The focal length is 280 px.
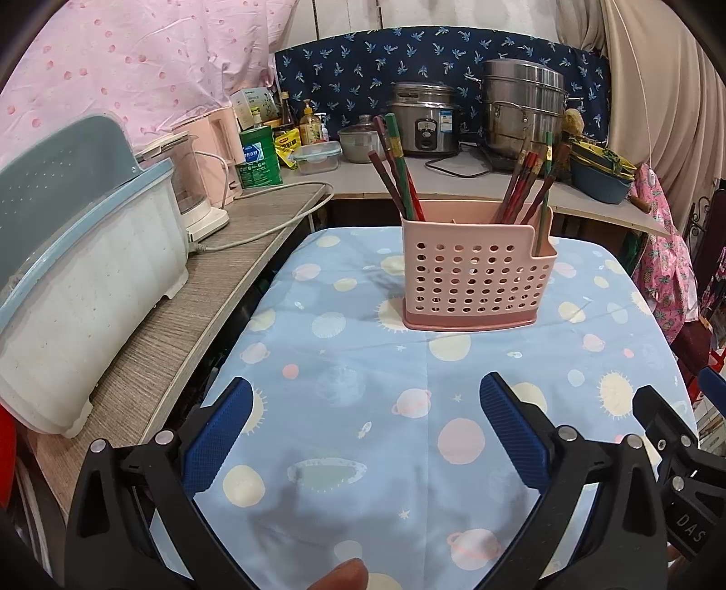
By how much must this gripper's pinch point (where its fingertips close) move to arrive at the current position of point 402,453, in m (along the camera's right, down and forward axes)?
(0.037, 0.114, 0.100)

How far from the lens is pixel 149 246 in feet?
0.879

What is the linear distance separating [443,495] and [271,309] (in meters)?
0.331

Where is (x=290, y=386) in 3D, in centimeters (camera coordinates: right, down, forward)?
(-8.3, 10.5, 29.9)

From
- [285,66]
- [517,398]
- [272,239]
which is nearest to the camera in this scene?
[517,398]

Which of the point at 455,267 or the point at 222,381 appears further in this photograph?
the point at 222,381

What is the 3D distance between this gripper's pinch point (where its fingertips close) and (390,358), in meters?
0.192

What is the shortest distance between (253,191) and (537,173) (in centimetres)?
64.6

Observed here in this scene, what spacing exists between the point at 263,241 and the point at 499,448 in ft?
1.433

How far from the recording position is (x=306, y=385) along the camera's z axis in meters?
0.298

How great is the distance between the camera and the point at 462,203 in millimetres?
295

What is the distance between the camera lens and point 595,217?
0.514m

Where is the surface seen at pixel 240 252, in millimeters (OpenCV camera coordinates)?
(-201, -69, 420)

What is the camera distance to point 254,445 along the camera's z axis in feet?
0.803

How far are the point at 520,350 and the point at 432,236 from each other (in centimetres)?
17.7

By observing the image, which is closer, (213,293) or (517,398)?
(517,398)

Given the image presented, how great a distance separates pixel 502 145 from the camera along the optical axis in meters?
0.690

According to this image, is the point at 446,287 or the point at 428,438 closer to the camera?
the point at 428,438

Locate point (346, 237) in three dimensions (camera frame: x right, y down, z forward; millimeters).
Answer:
(-33, -111, 540)

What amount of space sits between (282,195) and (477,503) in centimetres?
65.4

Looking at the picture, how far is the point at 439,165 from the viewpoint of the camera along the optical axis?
2.499ft

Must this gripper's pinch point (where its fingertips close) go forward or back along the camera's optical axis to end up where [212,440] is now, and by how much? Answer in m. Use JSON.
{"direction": "back", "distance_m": 0.059}

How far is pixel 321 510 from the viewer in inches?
7.60

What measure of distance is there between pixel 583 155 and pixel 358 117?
90.1 cm

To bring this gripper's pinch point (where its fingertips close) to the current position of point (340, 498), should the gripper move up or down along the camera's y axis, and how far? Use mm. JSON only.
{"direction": "down", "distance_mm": 149}

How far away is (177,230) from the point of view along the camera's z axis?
31.8 centimetres

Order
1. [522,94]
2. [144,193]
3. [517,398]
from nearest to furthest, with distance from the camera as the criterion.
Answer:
[517,398] < [144,193] < [522,94]
